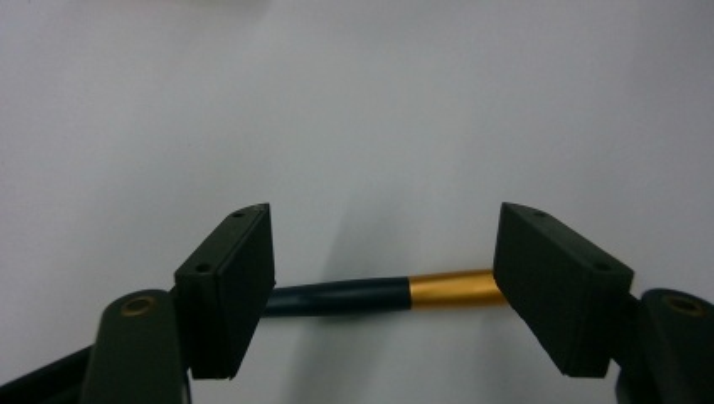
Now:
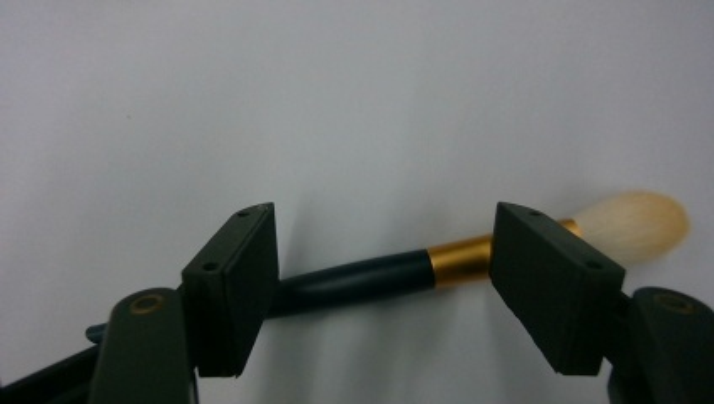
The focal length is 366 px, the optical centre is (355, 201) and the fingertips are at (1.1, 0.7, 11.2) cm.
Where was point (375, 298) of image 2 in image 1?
[359, 313]
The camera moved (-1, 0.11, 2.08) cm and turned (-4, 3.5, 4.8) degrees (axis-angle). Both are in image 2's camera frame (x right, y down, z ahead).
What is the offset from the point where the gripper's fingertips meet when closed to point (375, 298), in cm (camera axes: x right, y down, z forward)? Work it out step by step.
Same point in image 1: (359, 313)
Lens distortion: small
Corrected for the turn = (359, 313) rotated by (4, -3.5, -4.8) degrees = (345, 286)
Shift in x = 345 - 375 = -30 px
Pixels from centre = 345 - 355 = -10 px
Depth = (focal length * move right - pixels from centre * move ahead) / shift = (366 * (-1) - (-10) * 2.08) / (-30) = (-366 - (-20.8)) / (-30) = -345.2 / (-30) = 11.5 cm
Right of the camera = (x - centre x) * depth / focal length = (375 - 355) * 11.5 / 366 = 0.6 cm
Down from the camera = (y - centre y) * depth / focal length = (298 - 201) * 11.5 / 366 = 3.0 cm
Offset = (right, down, depth) - fingertips = (0.6, 3.0, 11.5) - (1.1, 0.7, 11.2) = (-0.5, 2.3, 0.3) cm
If I closed now, would that point be between the fingertips? no
